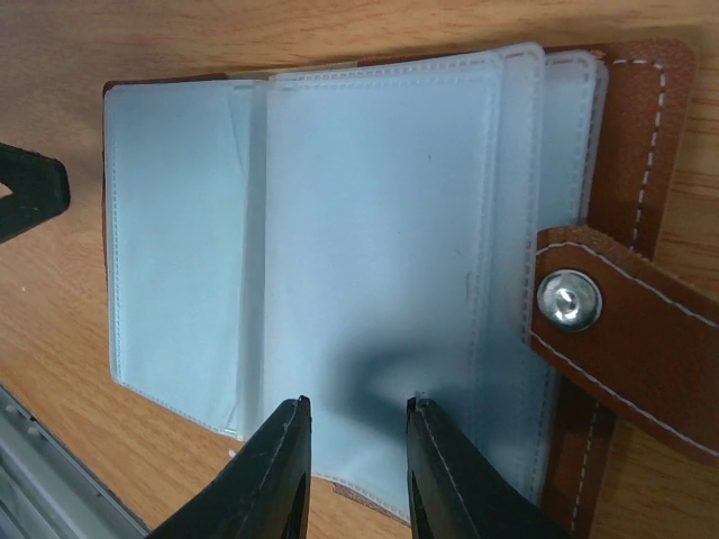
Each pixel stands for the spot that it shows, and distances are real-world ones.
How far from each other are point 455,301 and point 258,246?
0.051m

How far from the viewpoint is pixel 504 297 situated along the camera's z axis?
0.075 m

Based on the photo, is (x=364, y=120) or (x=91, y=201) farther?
(x=91, y=201)

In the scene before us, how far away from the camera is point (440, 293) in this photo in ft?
0.268

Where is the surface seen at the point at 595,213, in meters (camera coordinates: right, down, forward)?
(0.038, -0.008, 0.069)

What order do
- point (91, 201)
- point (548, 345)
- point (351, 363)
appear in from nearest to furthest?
1. point (548, 345)
2. point (351, 363)
3. point (91, 201)

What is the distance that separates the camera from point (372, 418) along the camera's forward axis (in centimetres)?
9.7

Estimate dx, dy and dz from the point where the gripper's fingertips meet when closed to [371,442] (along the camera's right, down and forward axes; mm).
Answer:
(3, 6, 4)

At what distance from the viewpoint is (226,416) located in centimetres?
12.1

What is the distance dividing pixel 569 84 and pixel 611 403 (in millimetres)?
49

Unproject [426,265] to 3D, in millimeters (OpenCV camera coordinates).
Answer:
(13, 0, 82)

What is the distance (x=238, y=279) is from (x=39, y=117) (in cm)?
14.0

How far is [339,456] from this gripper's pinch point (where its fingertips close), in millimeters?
15

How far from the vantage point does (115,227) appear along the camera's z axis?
0.136m

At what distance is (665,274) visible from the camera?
6.0 centimetres

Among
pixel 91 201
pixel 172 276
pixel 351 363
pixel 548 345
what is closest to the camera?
pixel 548 345

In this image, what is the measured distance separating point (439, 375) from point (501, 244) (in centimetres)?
2.8

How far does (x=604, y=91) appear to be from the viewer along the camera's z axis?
67mm

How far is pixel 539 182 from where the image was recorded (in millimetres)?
70

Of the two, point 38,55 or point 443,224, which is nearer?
point 443,224

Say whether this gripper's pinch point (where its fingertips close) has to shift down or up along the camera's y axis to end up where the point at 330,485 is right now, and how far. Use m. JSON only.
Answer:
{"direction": "down", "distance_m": 0.025}

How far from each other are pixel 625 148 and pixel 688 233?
0.69 inches

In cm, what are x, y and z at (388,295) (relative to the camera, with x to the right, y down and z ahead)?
(0.6, 0.6, 8.8)

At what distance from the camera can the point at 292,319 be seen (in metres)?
0.104

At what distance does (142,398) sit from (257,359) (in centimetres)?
7.8

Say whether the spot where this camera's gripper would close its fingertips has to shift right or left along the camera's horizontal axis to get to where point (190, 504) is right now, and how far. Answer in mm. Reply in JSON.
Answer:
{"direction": "left", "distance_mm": 22}

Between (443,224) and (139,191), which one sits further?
(139,191)
